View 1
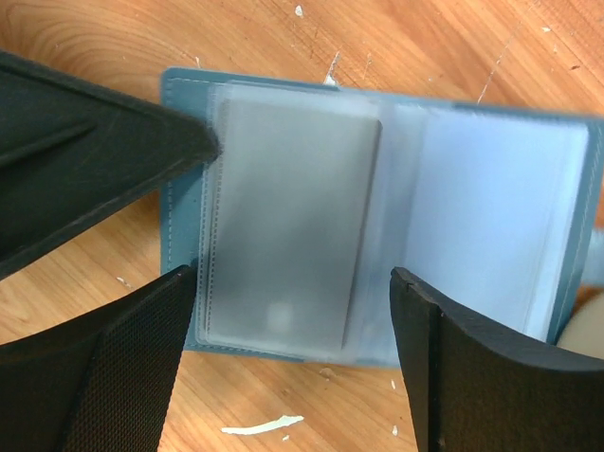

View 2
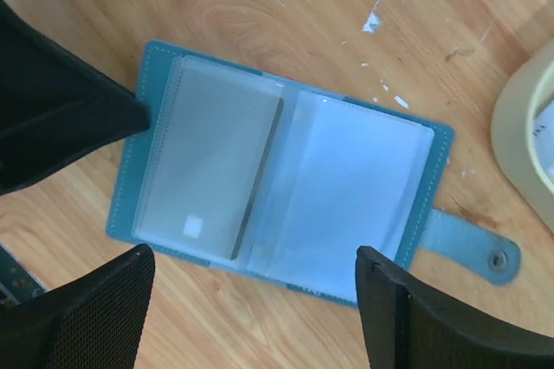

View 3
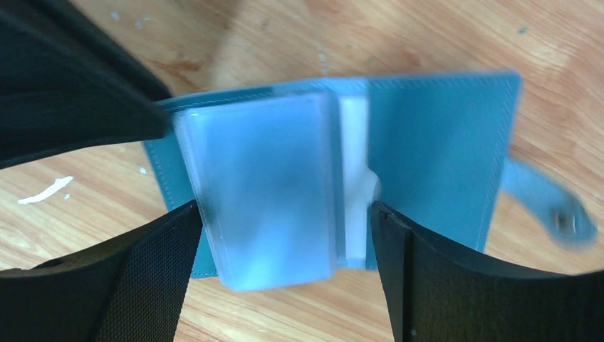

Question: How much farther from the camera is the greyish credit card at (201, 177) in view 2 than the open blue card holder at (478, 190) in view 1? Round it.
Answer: 7 cm

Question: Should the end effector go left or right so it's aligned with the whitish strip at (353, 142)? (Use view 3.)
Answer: right

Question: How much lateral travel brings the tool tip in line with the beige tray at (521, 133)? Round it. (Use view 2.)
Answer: right: 11 cm

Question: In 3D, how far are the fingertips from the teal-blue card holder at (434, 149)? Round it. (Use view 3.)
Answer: approximately 7 cm

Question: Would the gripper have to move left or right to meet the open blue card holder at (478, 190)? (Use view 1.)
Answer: right

